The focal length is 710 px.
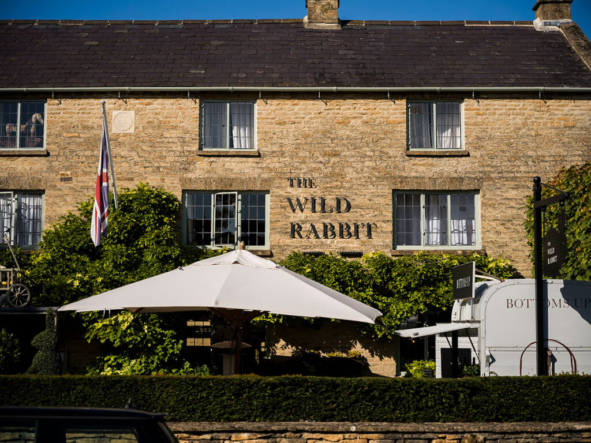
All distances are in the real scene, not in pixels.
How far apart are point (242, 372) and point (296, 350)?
2760 mm

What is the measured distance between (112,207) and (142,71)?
4.00 metres

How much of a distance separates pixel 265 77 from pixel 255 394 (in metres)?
10.6

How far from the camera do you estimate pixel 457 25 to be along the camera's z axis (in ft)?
69.4

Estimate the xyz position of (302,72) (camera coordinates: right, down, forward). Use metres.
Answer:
(0.18, -3.95, 18.81)

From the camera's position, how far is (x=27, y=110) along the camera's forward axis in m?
18.4

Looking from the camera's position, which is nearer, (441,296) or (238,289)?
(238,289)

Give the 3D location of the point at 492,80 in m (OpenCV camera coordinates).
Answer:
(5.12, -3.67, 18.47)

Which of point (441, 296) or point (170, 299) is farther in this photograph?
point (441, 296)

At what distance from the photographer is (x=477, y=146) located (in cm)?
1820

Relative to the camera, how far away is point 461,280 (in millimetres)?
13711

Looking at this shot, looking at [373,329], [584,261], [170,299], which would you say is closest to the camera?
[170,299]

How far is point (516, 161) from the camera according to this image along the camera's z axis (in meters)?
18.2

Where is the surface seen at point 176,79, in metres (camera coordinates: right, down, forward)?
(-3.08, -3.70, 18.48)

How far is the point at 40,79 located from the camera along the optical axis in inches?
727

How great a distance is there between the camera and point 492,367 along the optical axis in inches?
490

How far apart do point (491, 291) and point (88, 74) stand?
12.0 m

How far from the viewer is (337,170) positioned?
18.1 meters

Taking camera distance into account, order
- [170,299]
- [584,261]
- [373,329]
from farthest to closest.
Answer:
1. [373,329]
2. [584,261]
3. [170,299]

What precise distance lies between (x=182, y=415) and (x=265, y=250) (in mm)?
7900

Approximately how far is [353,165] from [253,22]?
20.3ft

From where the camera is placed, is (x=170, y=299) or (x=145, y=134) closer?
(x=170, y=299)

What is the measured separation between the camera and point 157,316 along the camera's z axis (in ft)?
51.9
